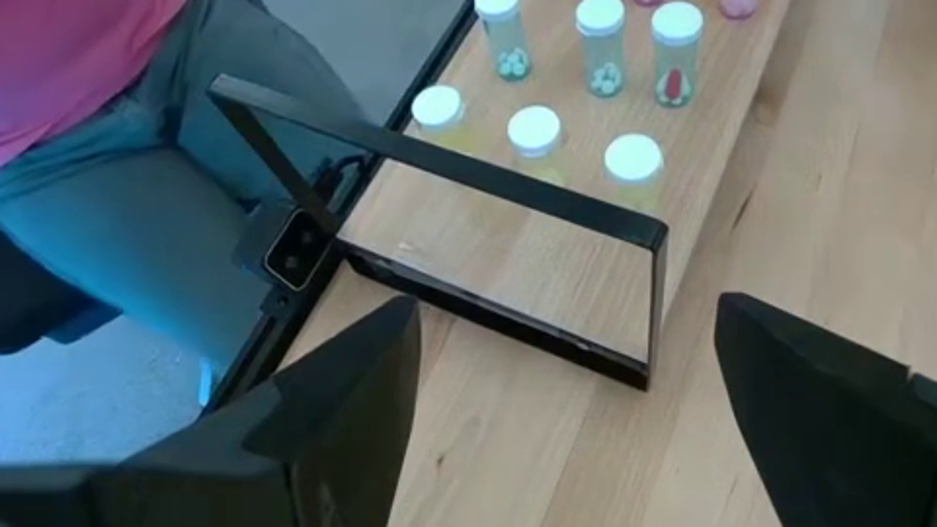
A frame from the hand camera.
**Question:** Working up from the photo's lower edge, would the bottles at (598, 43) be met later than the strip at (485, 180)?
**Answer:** Yes.

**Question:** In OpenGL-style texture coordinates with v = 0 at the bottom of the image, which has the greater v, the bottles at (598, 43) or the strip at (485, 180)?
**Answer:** The bottles.

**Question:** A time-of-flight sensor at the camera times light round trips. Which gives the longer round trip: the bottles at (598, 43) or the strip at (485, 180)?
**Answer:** The bottles.

